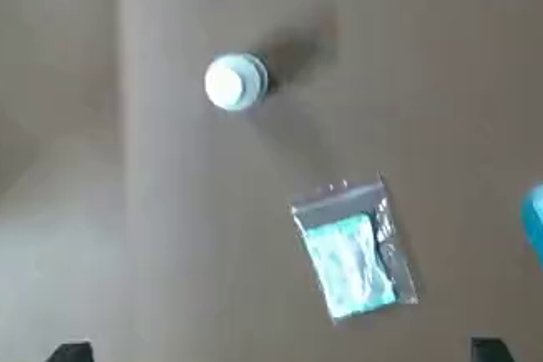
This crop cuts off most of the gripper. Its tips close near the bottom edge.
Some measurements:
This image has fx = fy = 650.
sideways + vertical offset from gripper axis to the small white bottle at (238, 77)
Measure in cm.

Left: 5.8 cm; up: 4.8 cm.

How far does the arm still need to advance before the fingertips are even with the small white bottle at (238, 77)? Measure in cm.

35.1 cm.

